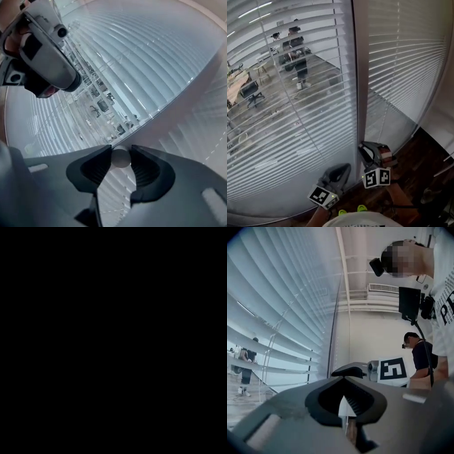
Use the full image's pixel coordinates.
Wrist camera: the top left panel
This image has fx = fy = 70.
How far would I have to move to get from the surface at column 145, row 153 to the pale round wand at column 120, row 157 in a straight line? Just about 57mm.
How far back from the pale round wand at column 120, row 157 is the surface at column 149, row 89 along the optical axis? Around 38mm, I think.
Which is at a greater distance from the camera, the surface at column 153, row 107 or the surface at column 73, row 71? That's the surface at column 153, row 107.
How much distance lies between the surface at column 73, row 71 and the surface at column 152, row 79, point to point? About 162mm.
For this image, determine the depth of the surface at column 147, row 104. That's 146mm.
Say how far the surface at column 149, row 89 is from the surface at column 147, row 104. Roughly 38mm.
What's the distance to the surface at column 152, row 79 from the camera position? The depth is 151mm.
